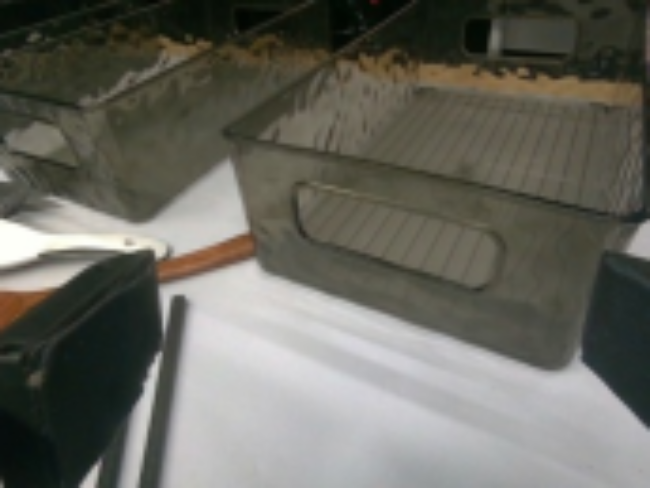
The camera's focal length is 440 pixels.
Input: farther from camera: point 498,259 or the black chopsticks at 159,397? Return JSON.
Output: {"estimate": "black chopsticks at 159,397"}
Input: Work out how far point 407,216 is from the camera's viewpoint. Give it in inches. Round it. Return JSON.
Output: {"estimate_in": 10}
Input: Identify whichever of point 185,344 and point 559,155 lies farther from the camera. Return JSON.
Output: {"estimate": "point 559,155"}
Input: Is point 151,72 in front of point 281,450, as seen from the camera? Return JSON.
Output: {"estimate": false}
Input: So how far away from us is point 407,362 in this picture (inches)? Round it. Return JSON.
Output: {"estimate_in": 7}
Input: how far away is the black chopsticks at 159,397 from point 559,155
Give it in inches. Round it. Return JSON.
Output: {"estimate_in": 11}
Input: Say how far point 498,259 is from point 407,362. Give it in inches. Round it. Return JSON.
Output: {"estimate_in": 2}
